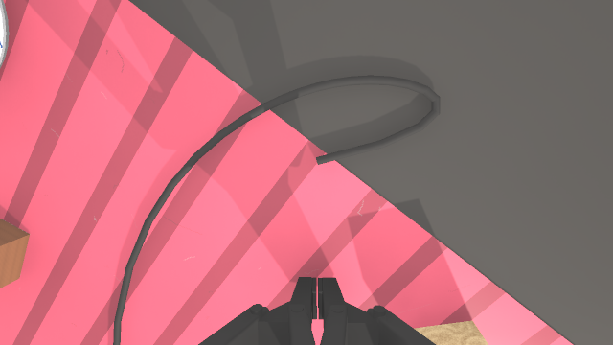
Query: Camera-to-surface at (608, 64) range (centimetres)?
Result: 9.4
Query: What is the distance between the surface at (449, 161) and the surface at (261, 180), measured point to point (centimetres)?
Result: 8.2
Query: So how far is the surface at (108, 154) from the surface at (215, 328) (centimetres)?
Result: 10.6
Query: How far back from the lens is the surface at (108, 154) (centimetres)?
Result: 12.3
